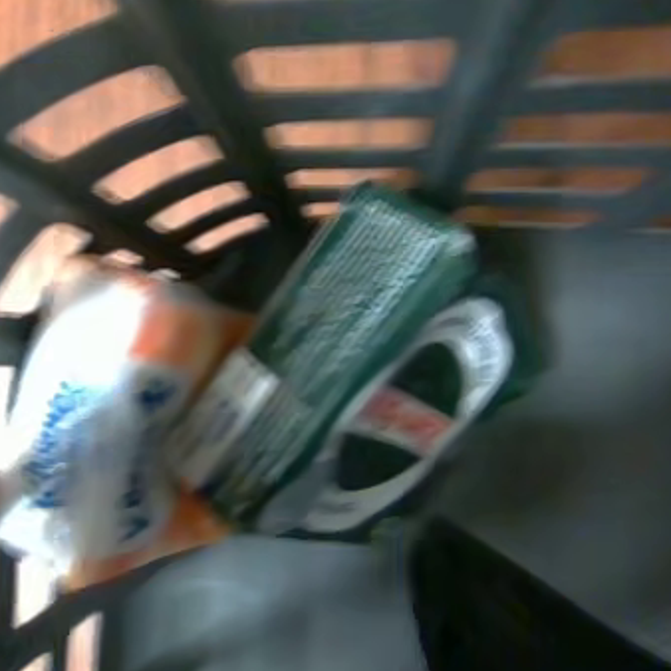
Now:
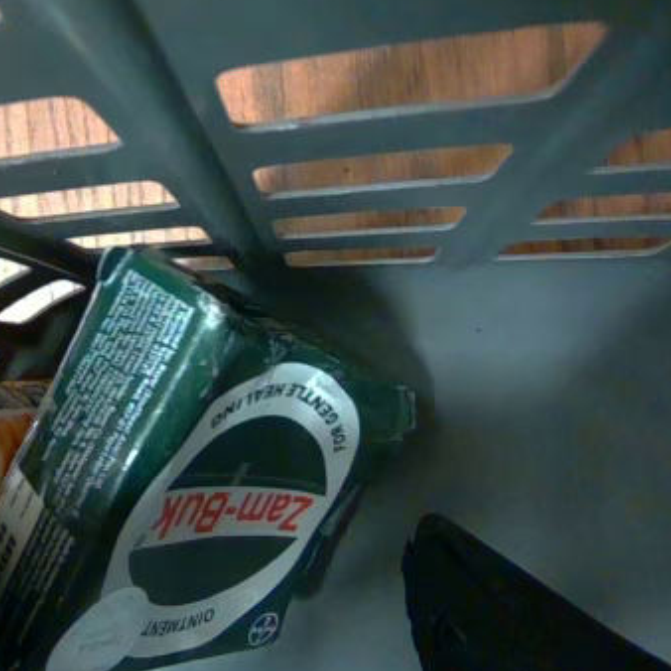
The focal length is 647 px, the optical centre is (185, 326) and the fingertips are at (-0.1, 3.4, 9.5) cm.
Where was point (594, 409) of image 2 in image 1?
out of view
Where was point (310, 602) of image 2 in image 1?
[409, 521]
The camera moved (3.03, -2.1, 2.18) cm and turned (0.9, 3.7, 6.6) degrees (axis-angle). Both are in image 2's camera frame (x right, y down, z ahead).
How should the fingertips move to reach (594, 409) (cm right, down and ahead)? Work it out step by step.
Match in image 1: out of view, so can't triangulate
Estimated depth ≈ 13.5 cm
Right of the camera = (x − centre x) × depth / focal length = (594 − 185) × 13.5 / 647 = 8.5 cm
Down from the camera = (y − centre y) × depth / focal length = (409 − 326) × 13.5 / 647 = 1.7 cm
From the fingertips = (right, down, depth) − fingertips = (8.5, 1.7, 13.5) − (-0.1, 3.4, 9.5) = (8.6, -1.7, 4.0) cm
Between the fingers? no
